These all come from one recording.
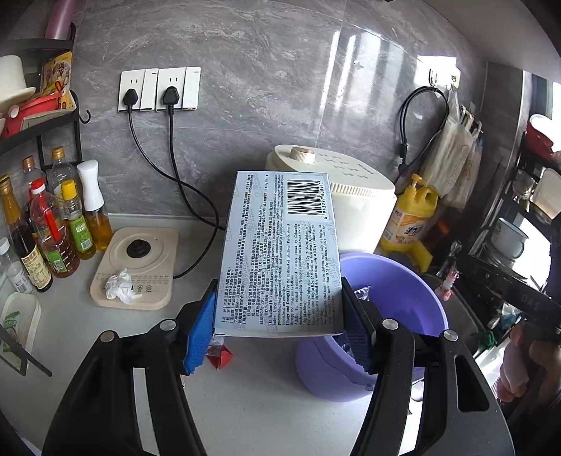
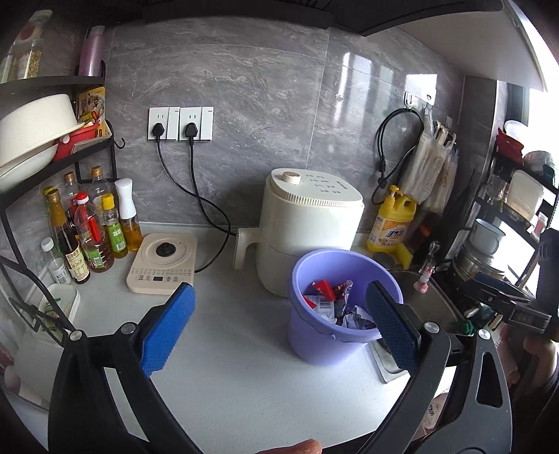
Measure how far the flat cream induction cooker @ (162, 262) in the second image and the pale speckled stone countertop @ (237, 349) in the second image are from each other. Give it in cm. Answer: roughly 28.7 centimeters
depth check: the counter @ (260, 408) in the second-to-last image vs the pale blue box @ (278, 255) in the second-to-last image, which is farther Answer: the counter
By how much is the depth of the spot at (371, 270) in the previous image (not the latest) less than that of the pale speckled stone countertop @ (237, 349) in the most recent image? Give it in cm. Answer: 4.9 centimeters
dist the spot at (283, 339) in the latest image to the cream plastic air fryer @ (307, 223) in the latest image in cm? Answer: roughly 23.6 centimeters
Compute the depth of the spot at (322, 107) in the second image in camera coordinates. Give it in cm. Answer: roughly 49.5 centimeters
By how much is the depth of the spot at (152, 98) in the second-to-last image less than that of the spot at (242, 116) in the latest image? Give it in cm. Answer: 16.3 centimeters
